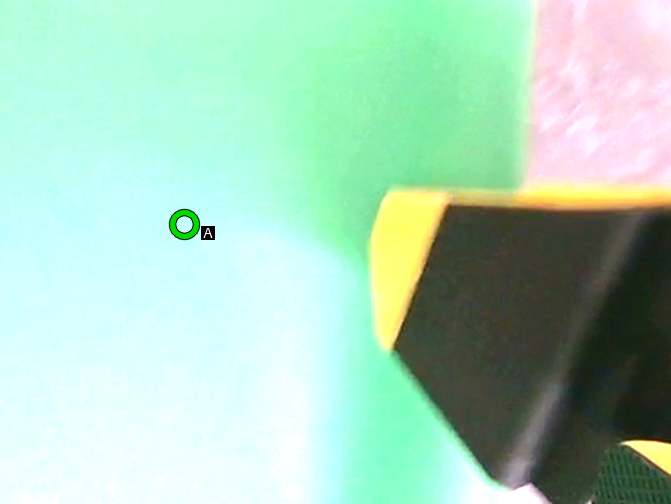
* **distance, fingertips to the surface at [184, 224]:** 9 centimeters
